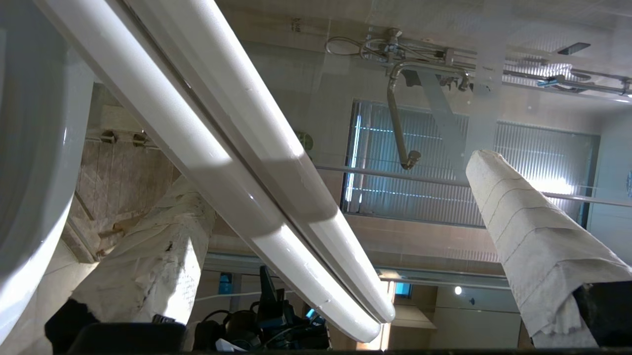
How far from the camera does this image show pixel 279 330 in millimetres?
602
